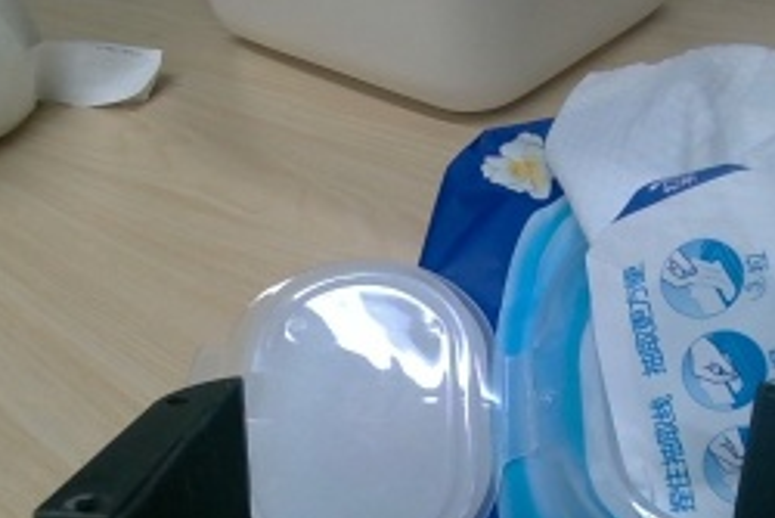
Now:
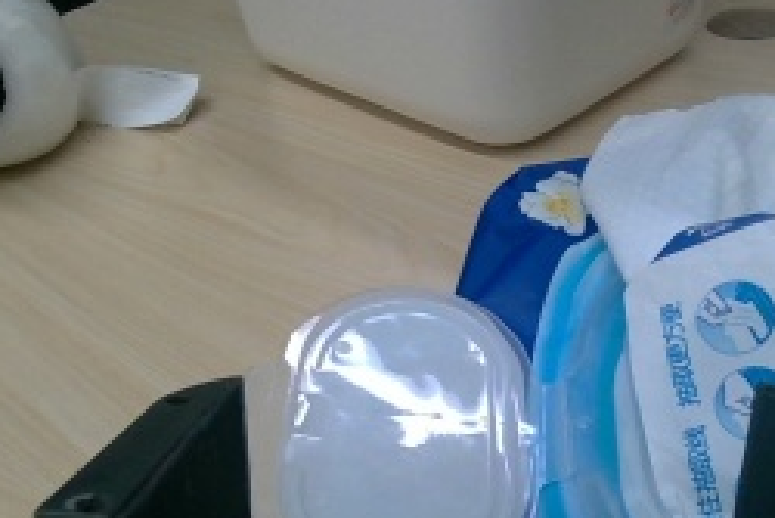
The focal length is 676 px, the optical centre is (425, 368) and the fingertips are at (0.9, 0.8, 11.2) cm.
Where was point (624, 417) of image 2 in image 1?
[589, 388]
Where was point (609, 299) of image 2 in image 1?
[574, 265]
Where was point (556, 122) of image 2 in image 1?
[528, 87]
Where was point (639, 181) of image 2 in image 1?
[604, 140]
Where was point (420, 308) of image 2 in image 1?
[379, 281]
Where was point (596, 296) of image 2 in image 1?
[562, 263]
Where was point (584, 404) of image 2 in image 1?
[549, 376]
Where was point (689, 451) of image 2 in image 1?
[656, 422]
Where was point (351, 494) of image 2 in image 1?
[305, 478]
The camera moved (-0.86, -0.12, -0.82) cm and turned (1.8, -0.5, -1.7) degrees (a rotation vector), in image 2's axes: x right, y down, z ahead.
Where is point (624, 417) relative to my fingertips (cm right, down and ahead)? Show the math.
In image 1: (589, 388)
Lens distortion: small
Corrected for the turn = (589, 388) rotated by (-1.8, 0.5, 1.7) degrees = (595, 414)
Disparity in x = 595 - 624 = -29 px
Pixels from centre = 595 - 425 = 170 px
Depth = (focal length * move right - pixels from centre * move ahead) / disparity = (676 * (-0.86) - 170 * (-0.82)) / (-29) = (-581.36 - (-139.4)) / (-29) = -441.96 / (-29) = 15.2 cm
Right of the camera = (x - centre x) * depth / focal length = (624 - 425) * 15.2 / 676 = 4.5 cm
Down from the camera = (y - centre y) * depth / focal length = (417 - 368) * 15.2 / 676 = 1.1 cm
From the fingertips = (right, down, depth) - fingertips = (4.5, 1.1, 15.2) - (0.9, 0.8, 11.2) = (3.6, 0.3, 4.0) cm
Between the fingers? no
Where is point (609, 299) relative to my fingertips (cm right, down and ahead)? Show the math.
In image 1: (574, 265)
Lens distortion: small
Corrected for the turn = (574, 265) rotated by (-1.8, 0.5, 1.7) degrees = (582, 291)
Disparity in x = 582 - 609 = -27 px
Pixels from centre = 582 - 425 = 157 px
Depth = (focal length * move right - pixels from centre * move ahead) / disparity = (676 * (-0.86) - 157 * (-0.82)) / (-27) = (-581.36 - (-128.74)) / (-27) = -452.62 / (-27) = 16.8 cm
Right of the camera = (x - centre x) * depth / focal length = (609 - 425) * 16.8 / 676 = 4.6 cm
Down from the camera = (y - centre y) * depth / focal length = (299 - 368) * 16.8 / 676 = -1.7 cm
From the fingertips = (right, down, depth) - fingertips = (4.6, -1.7, 16.8) - (0.9, 0.8, 11.2) = (3.7, -2.5, 5.6) cm
Between the fingers? no
